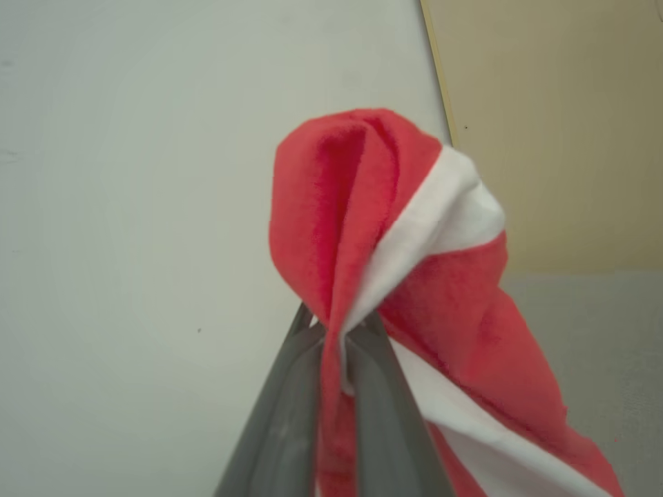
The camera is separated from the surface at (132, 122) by 0.429 m.
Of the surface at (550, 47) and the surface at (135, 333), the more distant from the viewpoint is the surface at (550, 47).
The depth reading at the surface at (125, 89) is 0.424 m.
